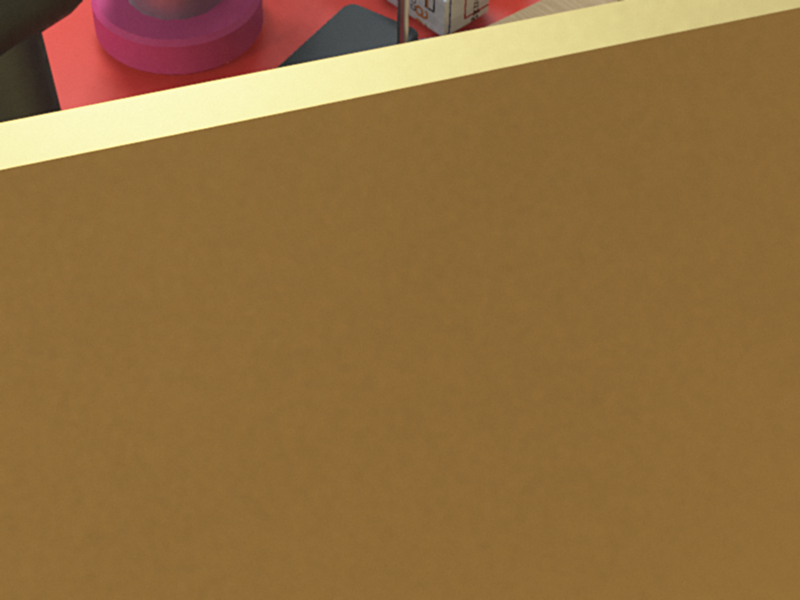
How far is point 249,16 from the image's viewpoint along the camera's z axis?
137.6 centimetres

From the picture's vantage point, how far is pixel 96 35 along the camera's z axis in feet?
4.591

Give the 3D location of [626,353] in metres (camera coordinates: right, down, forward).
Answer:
(0.086, 0.020, 0.664)

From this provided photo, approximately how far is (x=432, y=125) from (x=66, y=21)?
933 mm

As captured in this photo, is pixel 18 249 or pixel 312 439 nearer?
pixel 18 249

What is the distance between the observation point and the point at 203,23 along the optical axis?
1.364 m

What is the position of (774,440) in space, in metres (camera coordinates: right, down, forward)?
(0.159, 0.060, 0.743)

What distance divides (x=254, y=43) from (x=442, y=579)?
0.752 m

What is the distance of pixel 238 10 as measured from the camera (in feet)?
4.515

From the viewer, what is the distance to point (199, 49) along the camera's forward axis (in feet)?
4.452

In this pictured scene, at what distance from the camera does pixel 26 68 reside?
752 mm

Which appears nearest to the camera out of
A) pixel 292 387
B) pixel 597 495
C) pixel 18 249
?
pixel 18 249

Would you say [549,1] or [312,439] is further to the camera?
[549,1]

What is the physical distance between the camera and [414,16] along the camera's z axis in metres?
1.421

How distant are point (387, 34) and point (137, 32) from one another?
198 mm

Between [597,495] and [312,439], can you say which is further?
[597,495]

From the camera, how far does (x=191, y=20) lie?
136.7cm

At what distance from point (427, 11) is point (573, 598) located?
2.367 feet

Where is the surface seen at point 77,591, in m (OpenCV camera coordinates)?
(-0.122, 0.110, 0.662)

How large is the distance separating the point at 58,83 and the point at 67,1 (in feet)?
2.077

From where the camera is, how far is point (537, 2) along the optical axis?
1.425m

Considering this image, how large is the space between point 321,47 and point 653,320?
30.48 inches

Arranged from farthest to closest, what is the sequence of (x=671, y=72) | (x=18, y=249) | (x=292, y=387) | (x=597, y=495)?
(x=597, y=495), (x=292, y=387), (x=671, y=72), (x=18, y=249)
